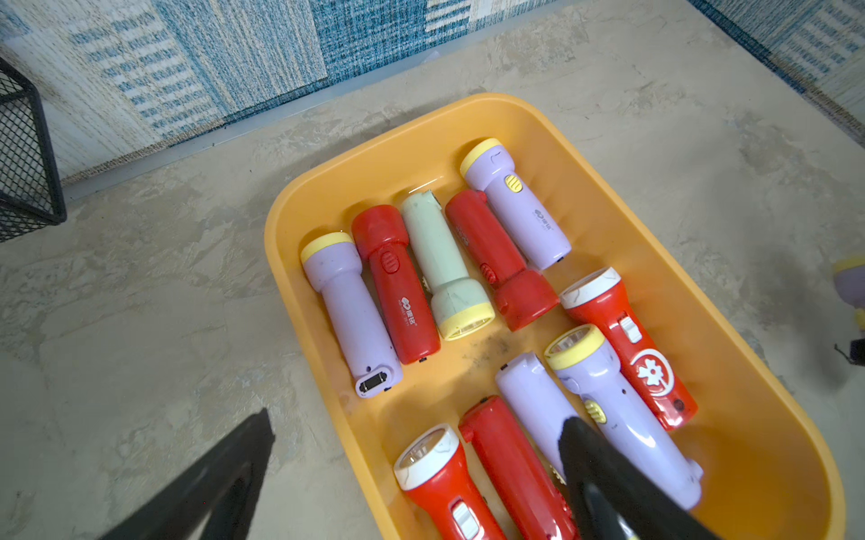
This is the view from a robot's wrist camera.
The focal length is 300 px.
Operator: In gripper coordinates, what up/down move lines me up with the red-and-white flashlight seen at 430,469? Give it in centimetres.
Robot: Down by 10.6 centimetres
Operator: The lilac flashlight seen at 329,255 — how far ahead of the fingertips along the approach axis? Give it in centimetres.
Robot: About 15.0 centimetres
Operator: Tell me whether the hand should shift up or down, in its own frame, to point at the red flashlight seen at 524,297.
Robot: Down
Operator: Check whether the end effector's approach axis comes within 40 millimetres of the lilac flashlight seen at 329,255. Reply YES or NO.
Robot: NO
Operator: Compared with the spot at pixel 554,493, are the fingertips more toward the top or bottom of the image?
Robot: Top
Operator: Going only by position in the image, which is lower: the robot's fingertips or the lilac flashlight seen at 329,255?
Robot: The robot's fingertips
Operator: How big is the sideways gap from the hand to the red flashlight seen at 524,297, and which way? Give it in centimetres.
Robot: Right by 8.0 centimetres
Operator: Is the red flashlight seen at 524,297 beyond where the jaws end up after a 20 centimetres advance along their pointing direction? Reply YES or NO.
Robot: NO
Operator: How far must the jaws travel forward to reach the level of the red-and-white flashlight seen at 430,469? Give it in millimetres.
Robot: About 52 millimetres
